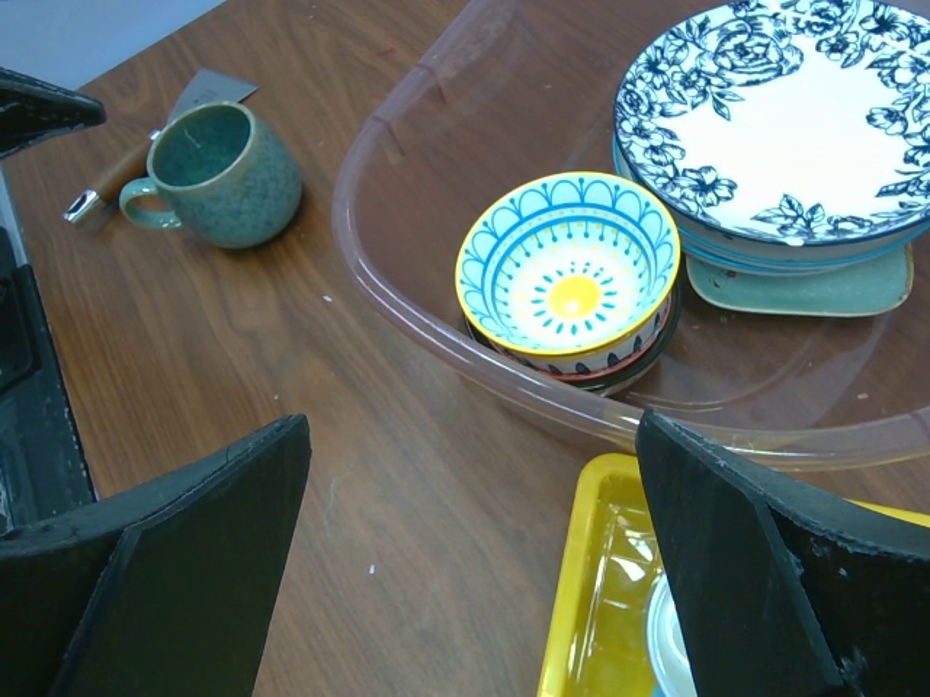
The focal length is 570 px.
What forward distance along the gripper's axis separates the fingertips from the yellow-rimmed bowl located at (567, 267) in cm? Tell me briefly.
That'd be 19.3 centimetres.

how far left or right do the fingers have to go to be in line with the mug located at (224, 173)
Report lengths in cm. Tell me briefly.
Around 18.6 centimetres left.

Looking down the gripper's axis, how far ahead of the tips is the mug located at (224, 173) in cm? Tell me briefly.
29.2 centimetres or so.

need to line the fingers up with the yellow-rimmed bowl located at (567, 267), which way, left or right? Tell me briefly.
Looks like right.

